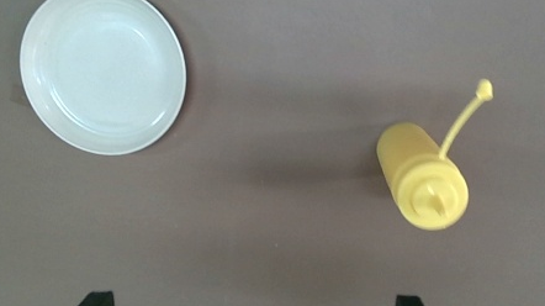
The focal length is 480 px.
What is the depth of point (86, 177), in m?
0.610
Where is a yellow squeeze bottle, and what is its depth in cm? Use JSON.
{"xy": [428, 186], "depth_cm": 40.8}
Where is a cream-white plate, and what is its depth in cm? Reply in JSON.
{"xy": [102, 63], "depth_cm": 56.7}
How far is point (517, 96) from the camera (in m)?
0.550
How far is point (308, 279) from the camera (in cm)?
62.4
